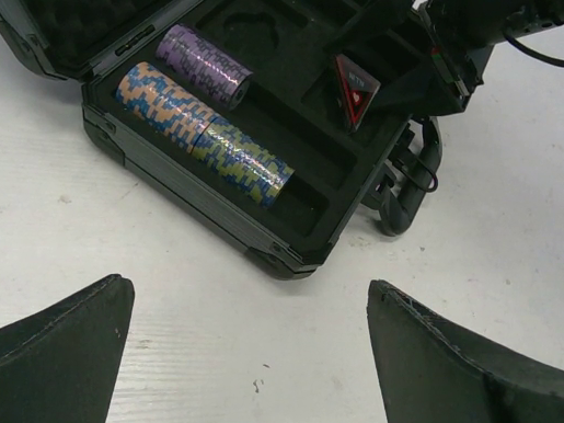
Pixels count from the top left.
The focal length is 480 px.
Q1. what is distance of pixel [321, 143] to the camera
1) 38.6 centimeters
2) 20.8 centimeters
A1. 1) 38.6 centimeters

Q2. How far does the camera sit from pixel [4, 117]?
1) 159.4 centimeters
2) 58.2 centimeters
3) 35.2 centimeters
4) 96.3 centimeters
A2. 3) 35.2 centimeters

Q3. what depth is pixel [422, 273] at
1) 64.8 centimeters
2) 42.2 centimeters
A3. 2) 42.2 centimeters

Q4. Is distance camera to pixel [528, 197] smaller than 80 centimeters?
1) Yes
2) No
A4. 1) Yes

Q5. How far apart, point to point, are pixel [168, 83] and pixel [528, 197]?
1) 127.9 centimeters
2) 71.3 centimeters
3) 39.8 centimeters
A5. 3) 39.8 centimeters

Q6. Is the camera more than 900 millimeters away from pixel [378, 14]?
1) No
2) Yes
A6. 1) No

